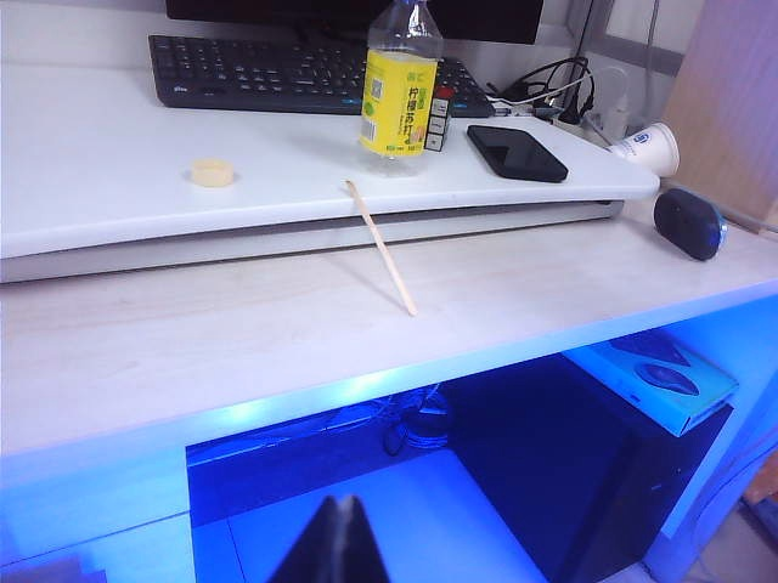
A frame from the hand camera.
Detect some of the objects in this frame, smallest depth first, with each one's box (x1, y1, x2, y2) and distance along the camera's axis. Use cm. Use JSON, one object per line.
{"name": "beige round cap", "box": [191, 158, 233, 187], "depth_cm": 46.2}
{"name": "yellow bottle", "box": [360, 0, 444, 160], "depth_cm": 48.4}
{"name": "wooden stick", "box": [345, 180, 418, 316], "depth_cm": 49.8}
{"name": "black smartphone", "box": [467, 125, 568, 182], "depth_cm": 63.3}
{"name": "black keyboard", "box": [150, 35, 494, 118], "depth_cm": 65.9}
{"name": "white paper cup", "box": [608, 123, 680, 177], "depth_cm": 72.8}
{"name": "blue mouse box", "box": [564, 329, 738, 436], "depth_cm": 80.6}
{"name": "black computer mouse", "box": [635, 362, 700, 396], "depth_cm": 82.6}
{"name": "black computer case", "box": [445, 355, 731, 583], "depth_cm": 92.0}

